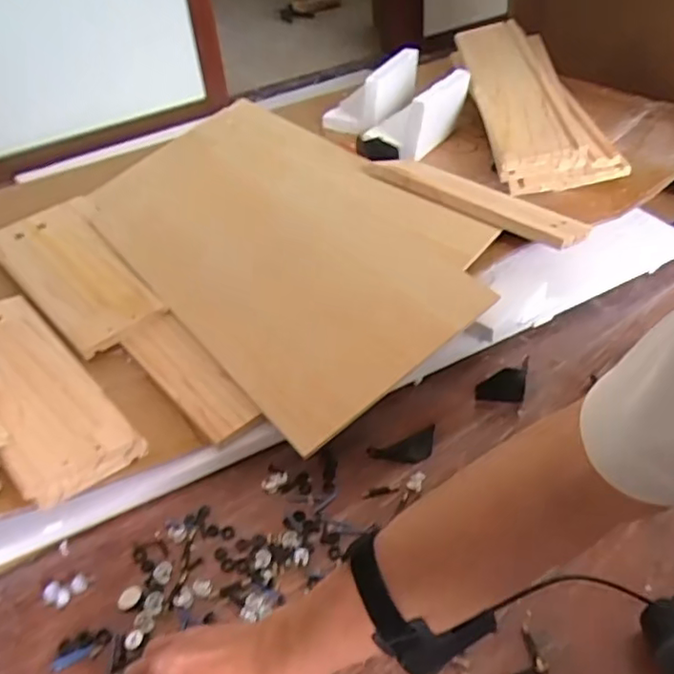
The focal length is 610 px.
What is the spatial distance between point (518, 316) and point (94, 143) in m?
0.960

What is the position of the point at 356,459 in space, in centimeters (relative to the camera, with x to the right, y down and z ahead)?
(2.1, 13.1, 65.4)

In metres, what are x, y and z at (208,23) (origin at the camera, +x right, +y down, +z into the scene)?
(-0.295, -0.719, 1.407)

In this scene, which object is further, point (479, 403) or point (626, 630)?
point (479, 403)

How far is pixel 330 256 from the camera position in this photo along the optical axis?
0.789 m

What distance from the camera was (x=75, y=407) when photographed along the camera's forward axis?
2.018ft

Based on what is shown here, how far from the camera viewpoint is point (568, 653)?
19.34 inches

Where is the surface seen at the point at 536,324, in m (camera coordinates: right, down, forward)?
(0.254, -0.016, 0.783)

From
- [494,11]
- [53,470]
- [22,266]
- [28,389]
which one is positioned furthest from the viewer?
[494,11]

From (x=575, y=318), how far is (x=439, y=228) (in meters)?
0.212

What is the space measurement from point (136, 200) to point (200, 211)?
10.3 cm

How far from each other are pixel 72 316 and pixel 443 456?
46.1 centimetres

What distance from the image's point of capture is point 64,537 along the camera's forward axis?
1.969 ft

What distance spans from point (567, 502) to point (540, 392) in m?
0.432

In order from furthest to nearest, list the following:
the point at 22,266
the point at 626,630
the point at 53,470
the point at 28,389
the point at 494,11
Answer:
the point at 494,11
the point at 22,266
the point at 28,389
the point at 53,470
the point at 626,630

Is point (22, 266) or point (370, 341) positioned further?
point (22, 266)

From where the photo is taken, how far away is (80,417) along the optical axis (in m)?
0.606

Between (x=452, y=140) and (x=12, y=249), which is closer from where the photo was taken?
(x=12, y=249)

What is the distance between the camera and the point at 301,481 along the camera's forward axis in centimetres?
64.5

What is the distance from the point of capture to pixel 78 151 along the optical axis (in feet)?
4.158

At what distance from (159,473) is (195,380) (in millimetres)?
110

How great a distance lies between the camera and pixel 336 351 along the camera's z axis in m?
0.686

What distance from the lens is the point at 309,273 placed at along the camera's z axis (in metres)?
0.778
